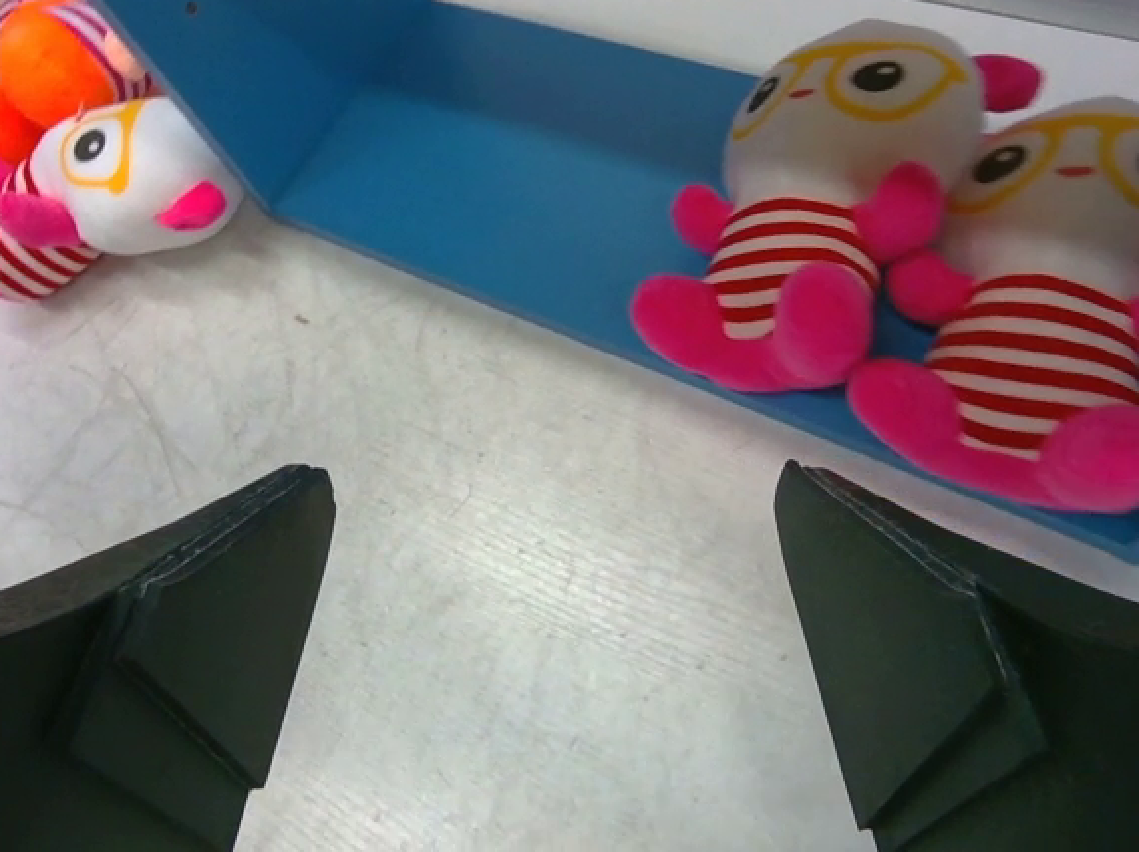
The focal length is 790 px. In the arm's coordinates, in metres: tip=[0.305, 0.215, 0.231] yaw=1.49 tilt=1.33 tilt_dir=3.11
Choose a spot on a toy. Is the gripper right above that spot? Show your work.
Toy: pixel (1060, 286)
Going straight down, the gripper lands at: (648, 634)
Gap right in the picture ~ 0.173 m
Gap up in the picture ~ 0.113 m
Picture right, in the arm's axes = (cos(yaw), sin(yaw)) = (cos(1.49), sin(1.49)) = (0.081, 0.997)
Picture up, in the arm's axes = (-sin(yaw), cos(yaw)) = (-0.997, 0.081)
Move = gap right * picture right + gap up * picture up = 0.173 * (0.081, 0.997) + 0.113 * (-0.997, 0.081) = (-0.099, 0.182) m
Goal = tip + move = (0.305, 0.215) + (-0.099, 0.182) = (0.206, 0.397) m
Length of the move = sqrt((-0.099)**2 + 0.182**2) = 0.207 m
Lined up (within 0.02 m)? 0.207 >= 0.02, so no
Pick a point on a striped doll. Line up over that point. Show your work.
Striped doll: pixel (124, 181)
Going straight down, the gripper lands at: (648, 634)
Gap right in the picture ~ -0.269 m
Gap up in the picture ~ 0.233 m
Picture right, in the arm's axes = (cos(yaw), sin(yaw)) = (cos(1.49), sin(1.49)) = (0.081, 0.997)
Picture up, in the arm's axes = (-sin(yaw), cos(yaw)) = (-0.997, 0.081)
Move = gap right * picture right + gap up * picture up = -0.269 * (0.081, 0.997) + 0.233 * (-0.997, 0.081) = (-0.254, -0.249) m
Goal = tip + move = (0.305, 0.215) + (-0.254, -0.249) = (0.051, -0.034) m
Length of the move = sqrt((-0.254)**2 + (-0.249)**2) = 0.356 m
Lined up before the move (within 0.02 m)? 0.356 >= 0.02, so no
